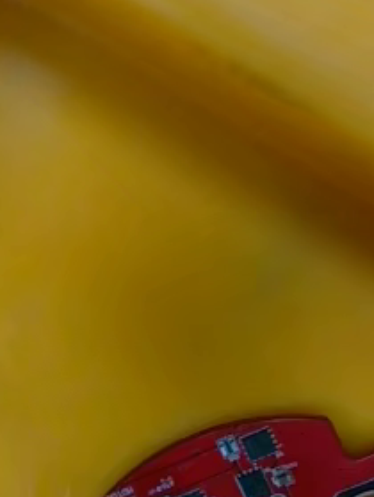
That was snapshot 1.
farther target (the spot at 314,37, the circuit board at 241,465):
The circuit board at 241,465
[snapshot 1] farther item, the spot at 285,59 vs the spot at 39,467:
The spot at 39,467
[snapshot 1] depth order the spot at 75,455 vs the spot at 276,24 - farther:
The spot at 75,455
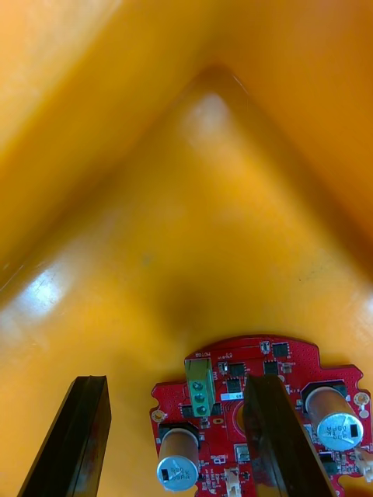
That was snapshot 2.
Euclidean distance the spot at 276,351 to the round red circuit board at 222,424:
4.1 cm
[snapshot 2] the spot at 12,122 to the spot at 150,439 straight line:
15.2 cm
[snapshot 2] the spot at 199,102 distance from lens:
10.0 cm
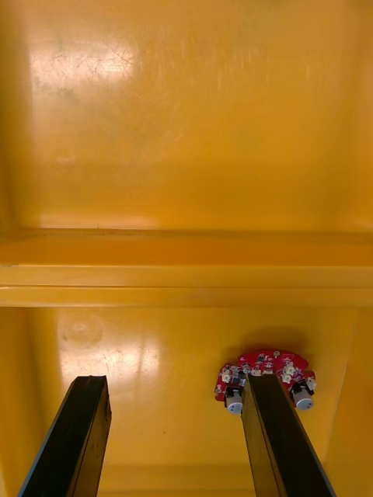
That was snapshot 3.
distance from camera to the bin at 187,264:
19.4 cm
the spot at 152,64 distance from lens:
21.4 cm
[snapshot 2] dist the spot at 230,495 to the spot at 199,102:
15.8 cm
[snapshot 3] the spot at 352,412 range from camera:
29.1 cm
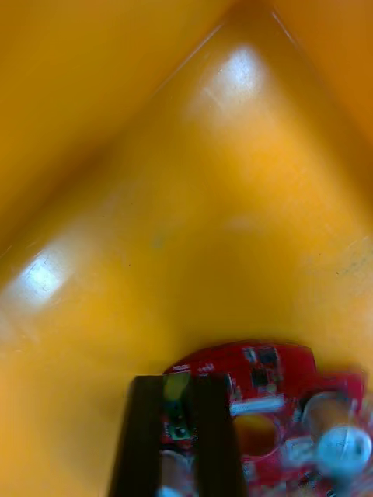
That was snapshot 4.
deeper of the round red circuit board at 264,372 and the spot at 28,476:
The spot at 28,476
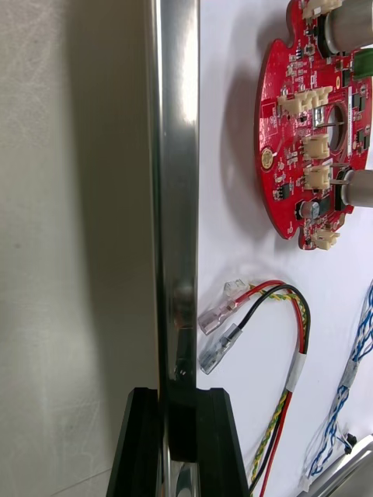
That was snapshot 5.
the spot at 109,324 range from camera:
11.9 cm
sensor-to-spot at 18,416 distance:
11.0 cm
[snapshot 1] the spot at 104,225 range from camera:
13.6 cm
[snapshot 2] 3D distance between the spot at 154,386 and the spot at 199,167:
9.6 cm
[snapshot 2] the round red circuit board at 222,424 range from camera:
13.1 cm
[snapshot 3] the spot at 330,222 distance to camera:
25.2 cm
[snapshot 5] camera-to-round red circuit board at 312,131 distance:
14.5 cm
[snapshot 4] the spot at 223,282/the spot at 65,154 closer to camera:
The spot at 65,154
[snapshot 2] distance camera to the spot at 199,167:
10.7 cm
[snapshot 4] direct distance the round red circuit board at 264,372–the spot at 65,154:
9.0 cm
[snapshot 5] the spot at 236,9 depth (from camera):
11.6 cm
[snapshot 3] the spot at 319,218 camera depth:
25.1 cm
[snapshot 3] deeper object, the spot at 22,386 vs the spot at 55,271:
The spot at 22,386
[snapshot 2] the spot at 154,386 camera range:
13.5 cm
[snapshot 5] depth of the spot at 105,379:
12.5 cm
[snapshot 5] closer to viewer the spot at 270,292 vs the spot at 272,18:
The spot at 272,18
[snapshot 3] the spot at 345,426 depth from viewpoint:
30.1 cm
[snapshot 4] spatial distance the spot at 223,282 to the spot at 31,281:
6.8 cm
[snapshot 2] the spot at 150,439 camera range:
14.5 cm
